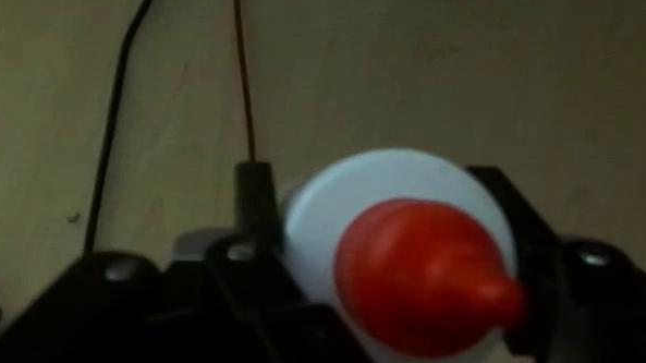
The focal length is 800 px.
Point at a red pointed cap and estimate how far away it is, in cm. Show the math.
Pixel: (428, 290)
Edges: (383, 202), (461, 351)
Span in pixels = √((461 − 383)² + (351 − 202)²) = 168 px
Real span ≈ 2.8 cm
Distance = focal length × real span / span in pixels = 800 × 2.8 / 168 = 13.3 cm
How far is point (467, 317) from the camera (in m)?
0.12
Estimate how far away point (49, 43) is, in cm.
42.0
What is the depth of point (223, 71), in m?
0.42
